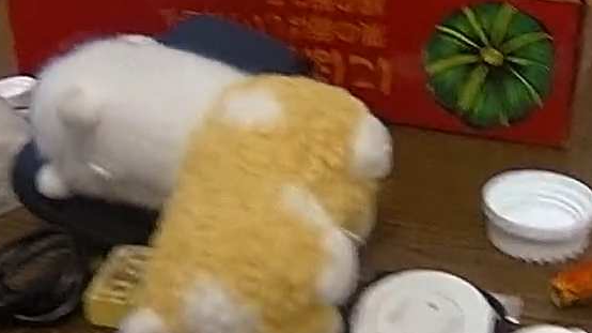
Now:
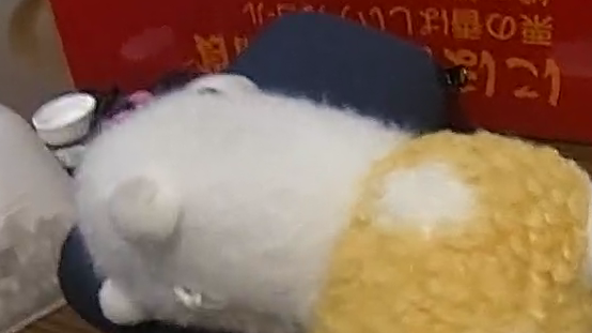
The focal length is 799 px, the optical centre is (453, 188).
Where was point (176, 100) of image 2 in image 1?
[105, 46]
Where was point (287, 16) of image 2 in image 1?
[190, 17]
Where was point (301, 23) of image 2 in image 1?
[200, 21]
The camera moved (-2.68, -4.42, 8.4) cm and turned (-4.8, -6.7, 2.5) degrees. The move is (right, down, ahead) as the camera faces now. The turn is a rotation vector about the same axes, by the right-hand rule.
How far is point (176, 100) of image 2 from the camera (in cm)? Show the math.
Match in image 1: (105, 46)
Lens distortion: too large to triangulate
Depth by eye ~ 16.7 cm
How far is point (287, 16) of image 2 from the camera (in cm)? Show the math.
Match in image 1: (190, 17)
Lens distortion: too large to triangulate
Depth by eye ~ 27.4 cm
